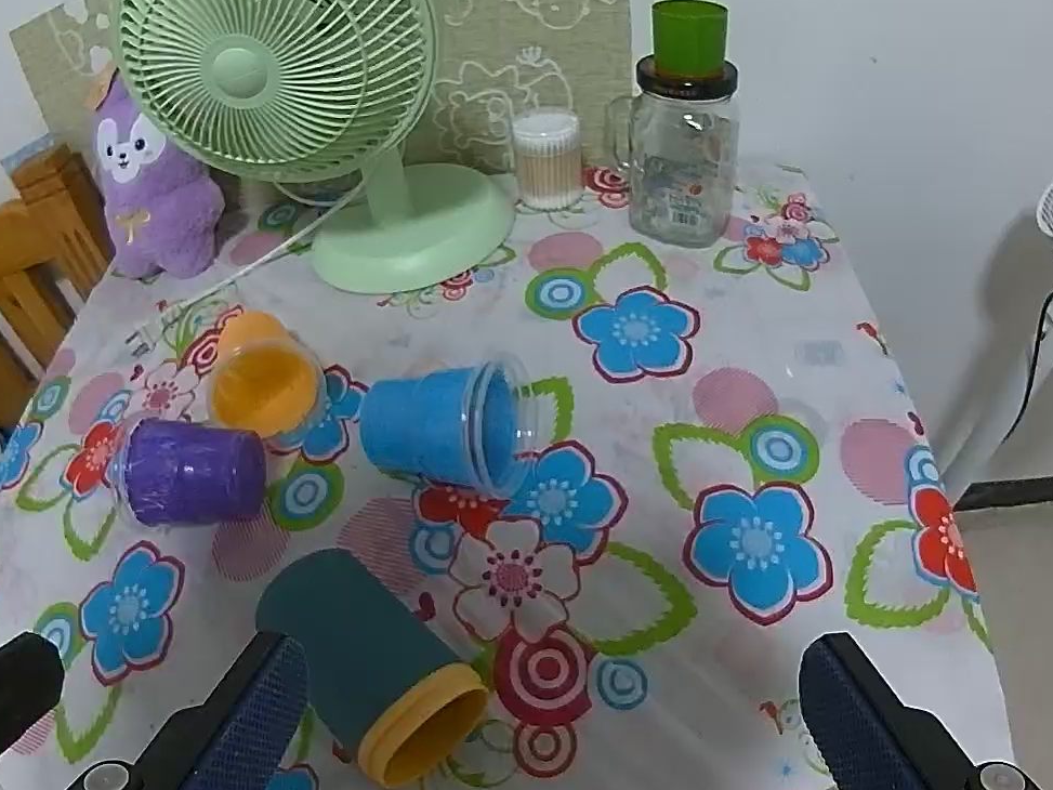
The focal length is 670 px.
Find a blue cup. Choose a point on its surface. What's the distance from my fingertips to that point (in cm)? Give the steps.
Where the fingertips would meet: pixel (557, 641), depth ≈ 12.9 cm
Blue cup: pixel (458, 423), depth ≈ 33.5 cm
Ahead = object depth - fingertip depth = 33.5 - 12.9 = 20.6 cm
Right of the fingertips ≈ -4.8 cm
Down from the fingertips ≈ -5.4 cm
Distance = √(ahead² + right² + down²) = √(20.6² + (-4.8)² + (-5.4)²) = 21.8 cm
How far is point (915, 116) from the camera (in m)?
0.536
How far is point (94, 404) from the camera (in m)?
0.467
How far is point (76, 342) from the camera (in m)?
0.522
